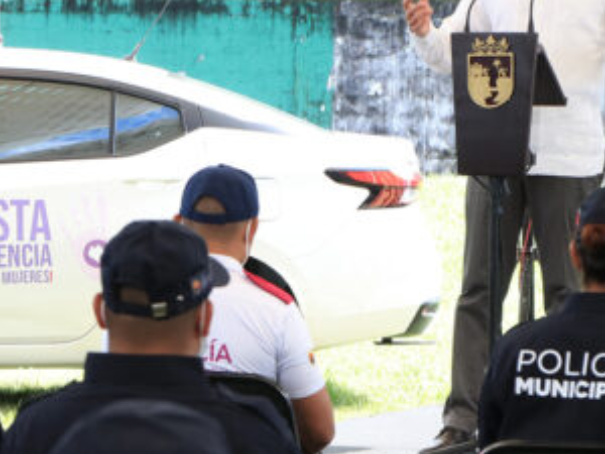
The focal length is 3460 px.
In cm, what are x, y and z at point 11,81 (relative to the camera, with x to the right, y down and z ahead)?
(-129, -64, 1529)

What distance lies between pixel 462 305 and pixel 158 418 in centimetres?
796

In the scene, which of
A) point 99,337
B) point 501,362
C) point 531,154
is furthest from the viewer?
point 99,337

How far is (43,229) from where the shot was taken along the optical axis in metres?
14.9

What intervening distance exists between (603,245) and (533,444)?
40.2 inches

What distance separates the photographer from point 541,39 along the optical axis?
10734 mm

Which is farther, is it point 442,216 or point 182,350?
point 442,216

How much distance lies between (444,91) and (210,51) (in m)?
3.00

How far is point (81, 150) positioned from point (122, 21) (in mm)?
28148

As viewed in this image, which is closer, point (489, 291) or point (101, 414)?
point (101, 414)

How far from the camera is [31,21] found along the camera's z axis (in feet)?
142

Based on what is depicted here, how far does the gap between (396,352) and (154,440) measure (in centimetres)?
1624

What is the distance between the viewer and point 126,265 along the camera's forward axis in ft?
18.8

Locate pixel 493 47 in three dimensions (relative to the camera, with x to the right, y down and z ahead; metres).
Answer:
(0.54, -0.51, 9.90)

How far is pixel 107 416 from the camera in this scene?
3.15 metres

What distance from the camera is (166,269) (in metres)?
5.71

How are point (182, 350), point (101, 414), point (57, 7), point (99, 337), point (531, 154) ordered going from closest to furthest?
point (101, 414), point (182, 350), point (531, 154), point (99, 337), point (57, 7)

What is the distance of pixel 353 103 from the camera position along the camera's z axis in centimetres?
4408

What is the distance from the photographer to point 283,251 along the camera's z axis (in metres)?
15.1

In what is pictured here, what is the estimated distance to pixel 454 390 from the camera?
1104cm

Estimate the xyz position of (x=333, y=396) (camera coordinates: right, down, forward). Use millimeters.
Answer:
(147, 799, 16334)

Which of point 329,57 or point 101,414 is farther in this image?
point 329,57

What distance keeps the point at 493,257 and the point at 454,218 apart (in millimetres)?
20898
